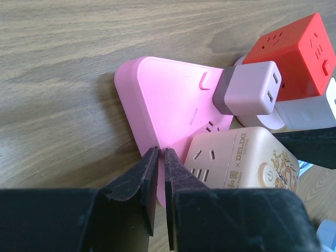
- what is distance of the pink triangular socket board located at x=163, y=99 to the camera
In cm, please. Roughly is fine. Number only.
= 15
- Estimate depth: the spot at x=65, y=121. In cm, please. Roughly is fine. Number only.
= 15
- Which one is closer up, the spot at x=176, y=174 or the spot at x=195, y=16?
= spot at x=176, y=174
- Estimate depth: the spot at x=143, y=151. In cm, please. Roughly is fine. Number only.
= 16
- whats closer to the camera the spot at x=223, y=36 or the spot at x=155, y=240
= spot at x=155, y=240
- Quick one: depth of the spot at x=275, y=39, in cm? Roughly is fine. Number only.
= 20
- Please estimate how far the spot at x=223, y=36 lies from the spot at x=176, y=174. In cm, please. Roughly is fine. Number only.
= 21
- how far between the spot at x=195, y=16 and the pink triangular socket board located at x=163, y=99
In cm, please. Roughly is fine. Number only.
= 13
